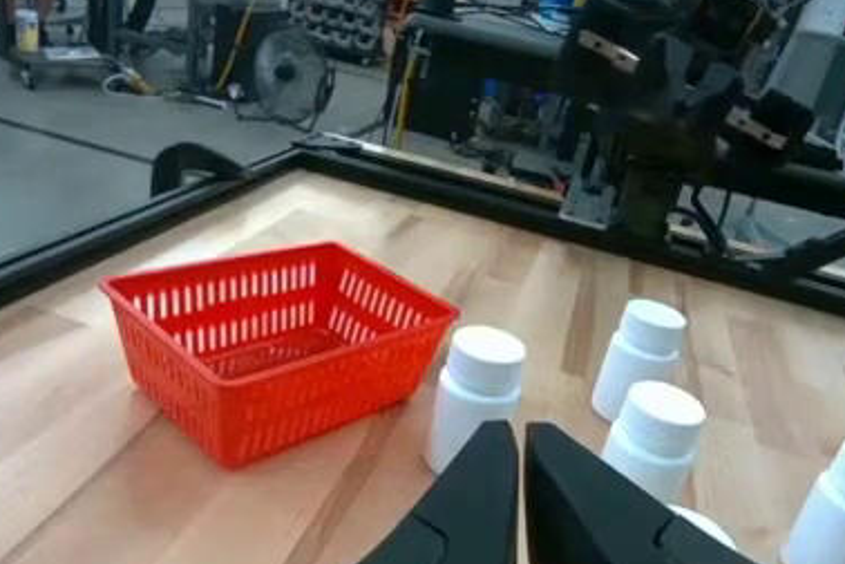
Q1. Is the white cap at (486, 350) positioned less than 52 centimetres from the arm's fingertips? Reply YES or NO.
A1. YES

Q2. Is the bottle at (477, 397) positioned less than 43 centimetres from the arm's fingertips? Reply YES or NO.
A2. YES

Q3. Is the red basket at (278, 341) positioned less than 80 centimetres from the arm's fingertips? Reply YES or NO.
A3. YES

